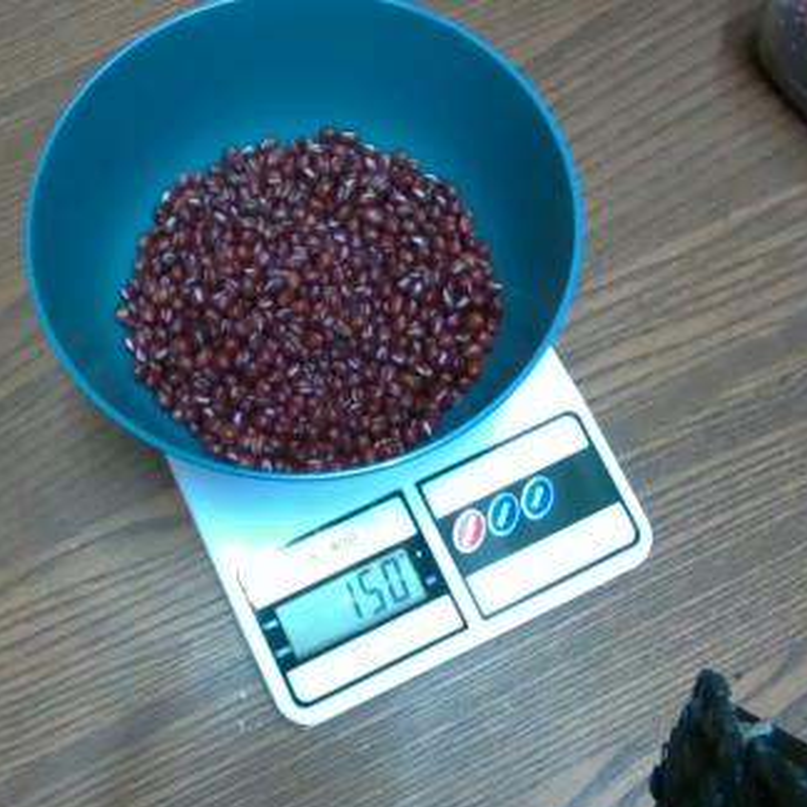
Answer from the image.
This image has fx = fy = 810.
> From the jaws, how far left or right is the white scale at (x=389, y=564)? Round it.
Laterally, the white scale at (x=389, y=564) lies away from the gripper tips by 3 cm right.
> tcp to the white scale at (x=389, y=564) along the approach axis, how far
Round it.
The forward distance from the fingertips along the gripper's axis to the white scale at (x=389, y=564) is 18 cm.
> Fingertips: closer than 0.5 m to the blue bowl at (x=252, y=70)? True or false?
true
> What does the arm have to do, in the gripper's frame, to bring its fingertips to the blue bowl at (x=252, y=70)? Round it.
In the gripper frame, the offset from the fingertips to the blue bowl at (x=252, y=70) is 2 cm left, 7 cm up and 25 cm forward.
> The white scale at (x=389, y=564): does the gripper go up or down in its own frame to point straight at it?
For pointing at the white scale at (x=389, y=564), the required vertical shift in the end effector's frame is down.
